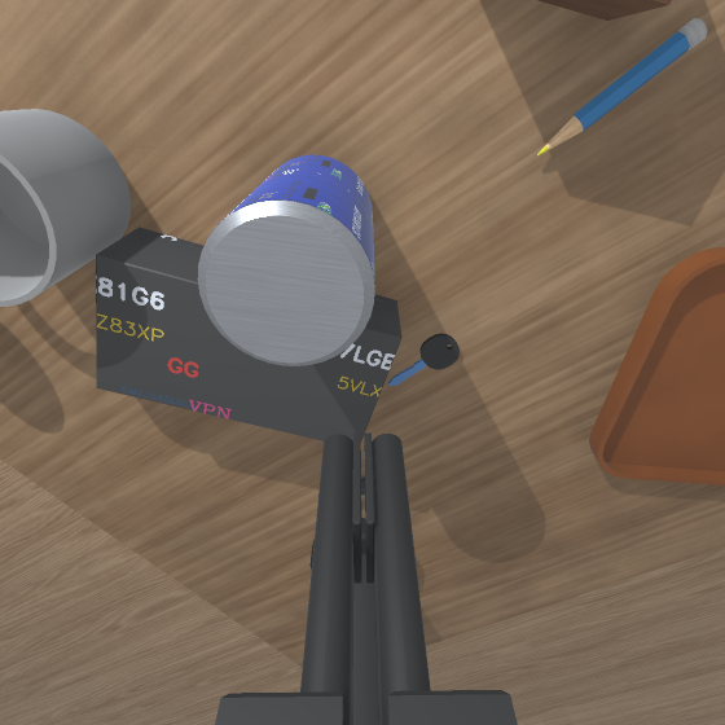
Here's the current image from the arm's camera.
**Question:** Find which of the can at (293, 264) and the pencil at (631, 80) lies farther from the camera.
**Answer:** The pencil

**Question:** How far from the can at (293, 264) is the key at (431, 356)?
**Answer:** About 6.9 in

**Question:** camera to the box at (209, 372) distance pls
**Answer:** About 10.6 in

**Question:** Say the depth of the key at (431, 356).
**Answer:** About 12.6 in

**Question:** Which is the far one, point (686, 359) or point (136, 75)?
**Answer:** Point (686, 359)

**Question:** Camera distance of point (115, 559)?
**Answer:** About 59.6 in

